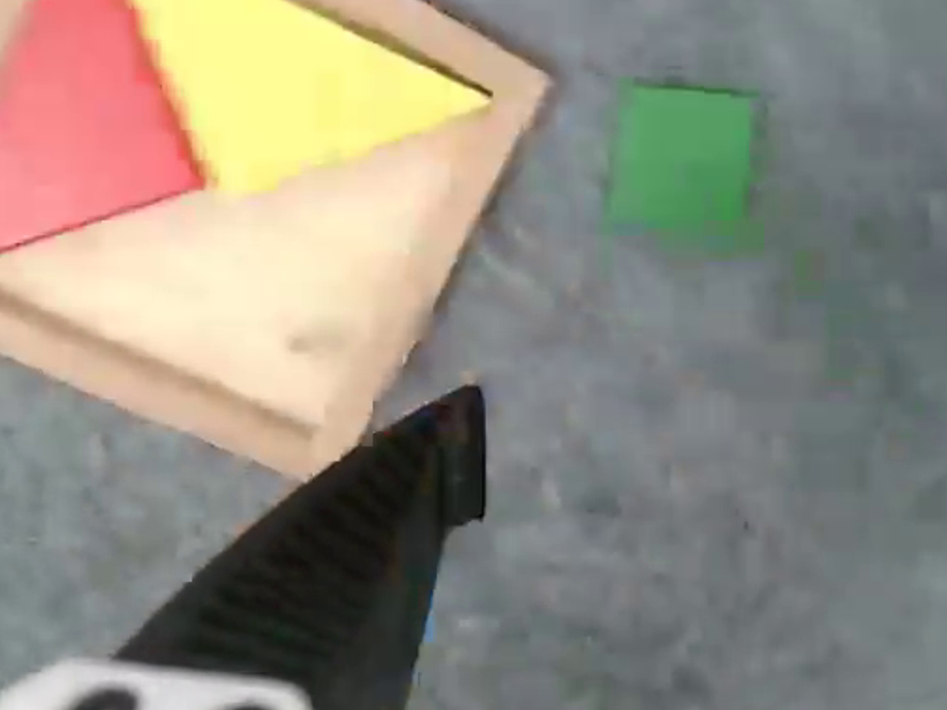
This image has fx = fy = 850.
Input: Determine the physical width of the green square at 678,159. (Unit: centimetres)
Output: 4.0 cm
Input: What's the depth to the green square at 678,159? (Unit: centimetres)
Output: 22.5 cm
